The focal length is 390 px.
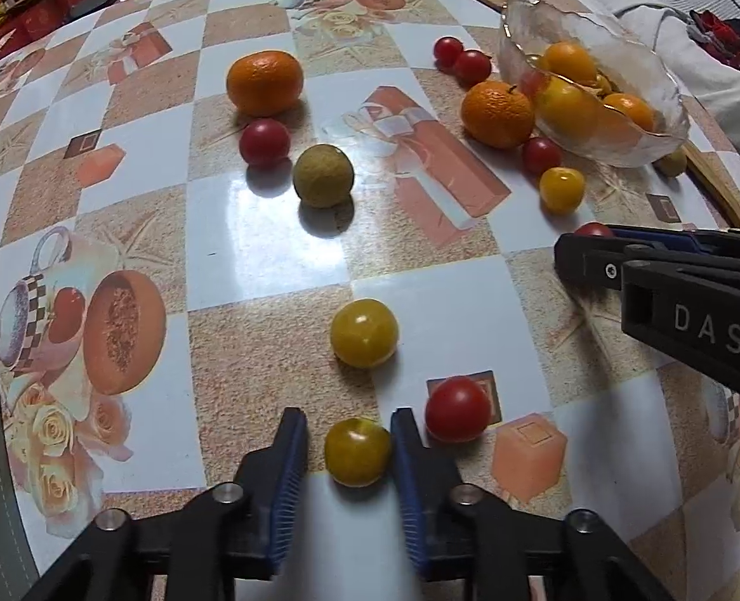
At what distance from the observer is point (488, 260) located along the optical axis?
0.506 ft

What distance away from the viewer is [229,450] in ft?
0.391

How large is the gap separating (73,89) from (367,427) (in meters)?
0.310

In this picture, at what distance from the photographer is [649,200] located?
7.14 inches

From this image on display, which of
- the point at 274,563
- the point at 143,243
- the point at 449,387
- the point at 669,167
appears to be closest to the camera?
the point at 274,563

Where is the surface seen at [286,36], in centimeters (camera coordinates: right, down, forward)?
(-5.3, -18.0, 21.7)

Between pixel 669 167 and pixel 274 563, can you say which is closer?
pixel 274 563

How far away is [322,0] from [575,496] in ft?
1.154

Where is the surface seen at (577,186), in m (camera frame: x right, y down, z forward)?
(0.094, -0.052, 0.153)

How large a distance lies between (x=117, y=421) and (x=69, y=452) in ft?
0.093

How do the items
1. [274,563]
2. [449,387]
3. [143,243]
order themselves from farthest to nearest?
[143,243] > [449,387] > [274,563]

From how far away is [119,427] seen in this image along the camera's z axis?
0.118 m

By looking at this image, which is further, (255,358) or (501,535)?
(255,358)

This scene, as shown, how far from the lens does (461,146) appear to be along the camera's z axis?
0.179m

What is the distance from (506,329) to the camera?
14.3 centimetres

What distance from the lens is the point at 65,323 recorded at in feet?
0.431

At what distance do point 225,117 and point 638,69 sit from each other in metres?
0.264

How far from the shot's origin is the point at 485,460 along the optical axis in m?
0.123

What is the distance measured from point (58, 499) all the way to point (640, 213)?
30.9cm

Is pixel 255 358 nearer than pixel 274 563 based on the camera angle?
No

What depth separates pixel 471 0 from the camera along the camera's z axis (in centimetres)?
26.4

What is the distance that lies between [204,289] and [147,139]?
0.105 metres

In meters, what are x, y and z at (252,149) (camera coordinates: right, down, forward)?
(-0.049, -0.065, 0.153)
